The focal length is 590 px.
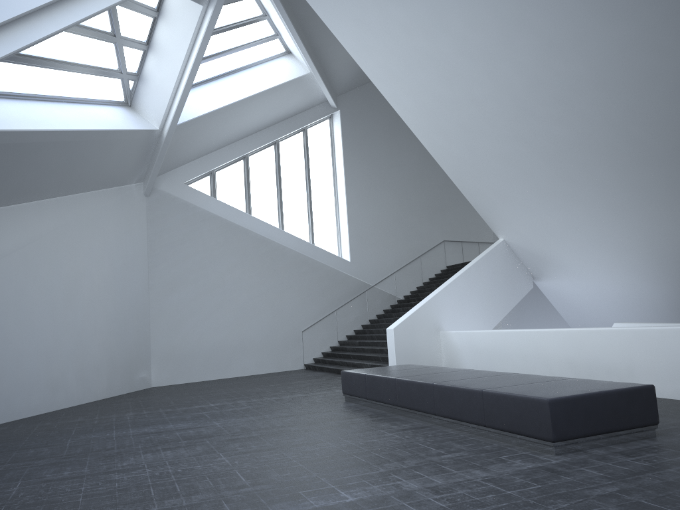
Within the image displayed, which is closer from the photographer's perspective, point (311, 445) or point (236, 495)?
point (236, 495)

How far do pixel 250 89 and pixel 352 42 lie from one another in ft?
17.8

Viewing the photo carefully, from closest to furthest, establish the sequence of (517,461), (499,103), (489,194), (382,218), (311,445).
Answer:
(517,461) → (311,445) → (499,103) → (489,194) → (382,218)

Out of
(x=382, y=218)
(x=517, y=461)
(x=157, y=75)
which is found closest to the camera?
(x=517, y=461)

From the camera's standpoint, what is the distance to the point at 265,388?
14.4m

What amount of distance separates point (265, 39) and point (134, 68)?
477 centimetres

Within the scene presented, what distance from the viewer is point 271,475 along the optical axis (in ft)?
19.4

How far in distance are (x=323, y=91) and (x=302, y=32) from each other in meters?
4.30

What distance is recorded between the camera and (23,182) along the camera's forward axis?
1208cm

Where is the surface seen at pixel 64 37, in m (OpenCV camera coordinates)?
(-5.56, -4.39, 11.89)

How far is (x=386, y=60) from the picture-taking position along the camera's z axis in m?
13.4

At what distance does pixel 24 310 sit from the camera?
475 inches

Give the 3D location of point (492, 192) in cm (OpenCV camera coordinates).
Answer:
(408, -168, 1577)

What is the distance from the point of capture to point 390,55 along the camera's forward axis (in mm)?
13120

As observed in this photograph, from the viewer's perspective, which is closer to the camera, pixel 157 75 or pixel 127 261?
pixel 157 75

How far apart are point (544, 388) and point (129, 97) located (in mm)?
13051

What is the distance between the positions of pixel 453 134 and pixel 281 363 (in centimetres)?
959

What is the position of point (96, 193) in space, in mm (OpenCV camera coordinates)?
(-6255, -1579, 15135)

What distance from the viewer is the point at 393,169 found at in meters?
23.9

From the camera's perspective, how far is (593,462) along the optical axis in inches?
221

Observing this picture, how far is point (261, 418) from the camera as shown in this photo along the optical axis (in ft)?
32.0

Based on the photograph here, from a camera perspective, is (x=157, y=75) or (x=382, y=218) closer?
(x=157, y=75)

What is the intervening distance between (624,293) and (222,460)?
12.8m
